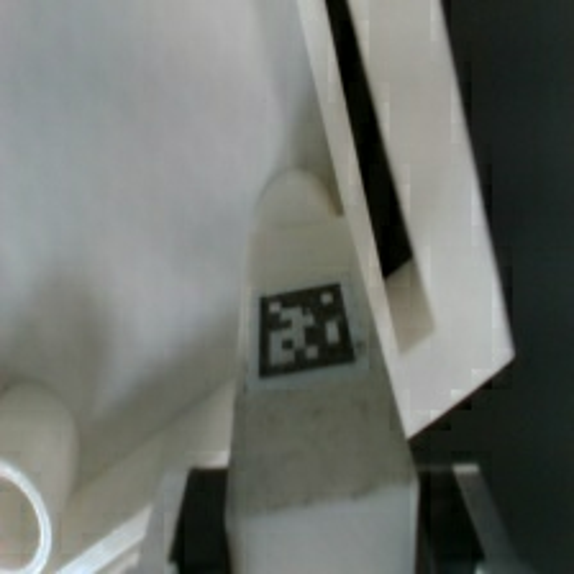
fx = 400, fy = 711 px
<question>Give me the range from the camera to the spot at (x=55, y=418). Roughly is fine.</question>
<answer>Approx. 17 centimetres.</answer>
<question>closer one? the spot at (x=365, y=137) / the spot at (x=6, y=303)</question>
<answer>The spot at (x=365, y=137).</answer>
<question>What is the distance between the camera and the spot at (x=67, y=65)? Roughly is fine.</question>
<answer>Approx. 14 centimetres.</answer>
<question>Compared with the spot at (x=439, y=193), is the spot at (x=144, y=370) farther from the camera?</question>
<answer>Yes.</answer>
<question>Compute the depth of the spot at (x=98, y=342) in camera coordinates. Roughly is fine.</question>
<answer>Approx. 17 centimetres.</answer>
